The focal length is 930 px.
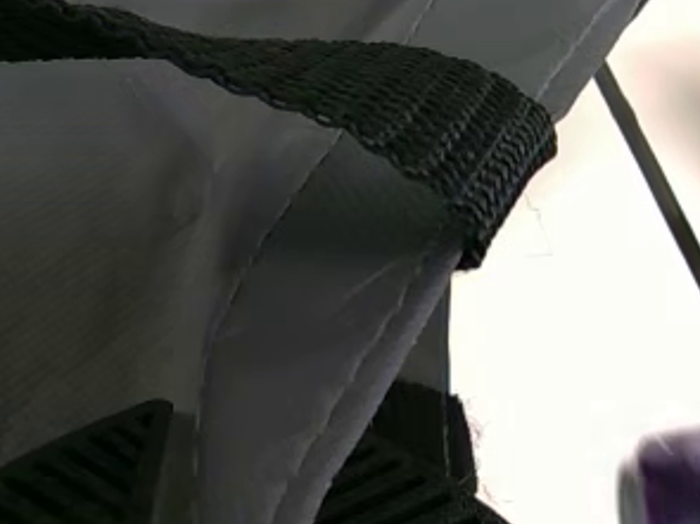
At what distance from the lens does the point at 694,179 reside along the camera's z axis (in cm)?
57.2

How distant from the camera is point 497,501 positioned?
0.411 metres

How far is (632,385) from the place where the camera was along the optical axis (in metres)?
0.481

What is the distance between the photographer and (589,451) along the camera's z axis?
44.9 cm

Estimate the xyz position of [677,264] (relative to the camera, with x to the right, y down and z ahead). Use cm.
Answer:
(18.3, 0.2, 53.4)

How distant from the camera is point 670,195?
0.554m

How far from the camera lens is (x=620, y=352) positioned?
1.592 ft

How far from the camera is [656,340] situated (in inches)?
19.77

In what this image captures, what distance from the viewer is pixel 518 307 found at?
1.510 feet

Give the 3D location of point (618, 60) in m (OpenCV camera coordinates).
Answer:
(0.159, -0.119, 0.576)

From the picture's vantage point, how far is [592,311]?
0.485 metres
